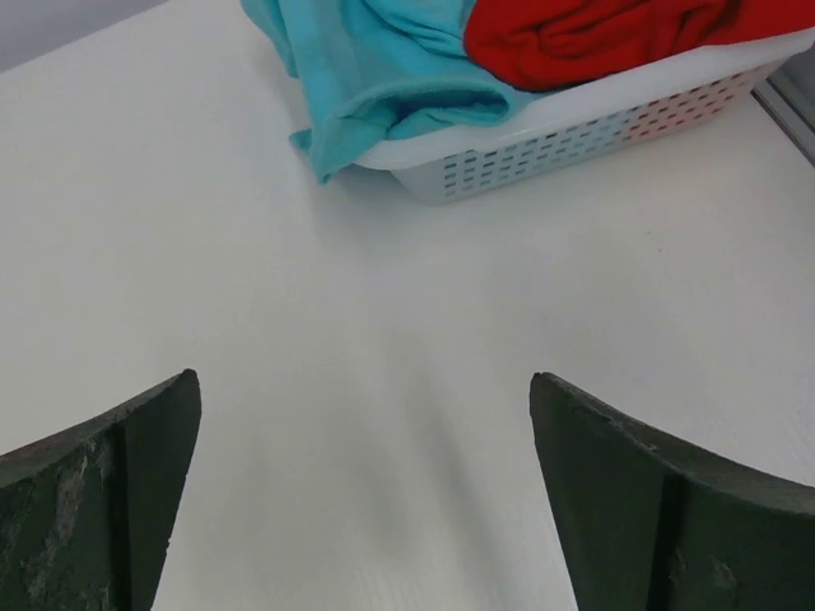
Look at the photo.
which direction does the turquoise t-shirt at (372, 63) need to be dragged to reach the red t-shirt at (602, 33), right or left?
right

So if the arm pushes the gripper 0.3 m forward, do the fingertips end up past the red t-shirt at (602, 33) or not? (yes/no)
yes

